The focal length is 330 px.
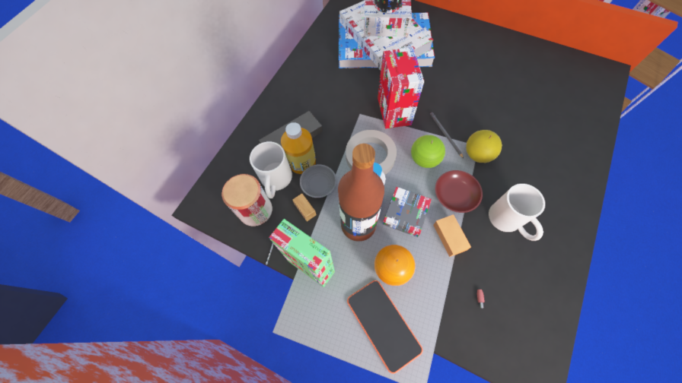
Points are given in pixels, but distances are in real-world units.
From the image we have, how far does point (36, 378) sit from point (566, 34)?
1.297 m

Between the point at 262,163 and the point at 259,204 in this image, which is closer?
the point at 259,204

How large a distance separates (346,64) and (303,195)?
1.300 feet

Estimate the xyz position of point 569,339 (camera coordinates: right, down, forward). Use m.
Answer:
(0.422, 0.273, 0.612)

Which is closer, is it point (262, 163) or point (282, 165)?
point (282, 165)

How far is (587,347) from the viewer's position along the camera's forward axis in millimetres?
1297

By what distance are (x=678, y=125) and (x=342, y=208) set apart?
209.3cm

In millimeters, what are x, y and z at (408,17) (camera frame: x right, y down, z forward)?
(161, -416, 793)

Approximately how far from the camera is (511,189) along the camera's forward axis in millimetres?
636

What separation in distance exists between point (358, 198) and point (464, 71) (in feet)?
1.888

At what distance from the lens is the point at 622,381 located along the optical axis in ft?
4.096

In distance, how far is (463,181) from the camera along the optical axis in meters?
0.738

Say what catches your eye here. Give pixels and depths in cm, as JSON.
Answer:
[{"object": "pencil", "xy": [446, 134], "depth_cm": 78.6}, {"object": "box", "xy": [399, 87], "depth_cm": 67.4}]

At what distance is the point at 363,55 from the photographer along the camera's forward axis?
34.08 inches

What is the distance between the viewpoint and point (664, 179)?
1.574 meters

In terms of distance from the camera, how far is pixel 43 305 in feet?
4.347

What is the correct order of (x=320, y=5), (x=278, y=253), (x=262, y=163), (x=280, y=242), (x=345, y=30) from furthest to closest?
(x=320, y=5), (x=345, y=30), (x=262, y=163), (x=278, y=253), (x=280, y=242)

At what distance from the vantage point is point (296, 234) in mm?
516
